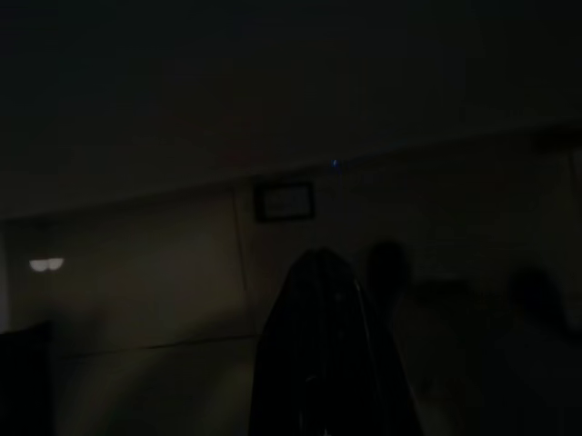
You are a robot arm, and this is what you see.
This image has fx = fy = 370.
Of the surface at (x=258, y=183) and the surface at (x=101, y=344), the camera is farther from the surface at (x=101, y=344).
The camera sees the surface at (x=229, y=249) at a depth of 66 centimeters.
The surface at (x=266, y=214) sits 64 centimeters from the camera.
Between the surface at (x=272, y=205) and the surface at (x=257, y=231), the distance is 5 centimeters.
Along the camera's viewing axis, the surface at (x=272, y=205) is 64 centimeters out.
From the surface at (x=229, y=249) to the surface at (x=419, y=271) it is 33 centimeters.
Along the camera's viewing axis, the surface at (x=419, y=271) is 59 centimeters out.
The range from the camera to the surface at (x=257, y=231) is 65 centimeters.
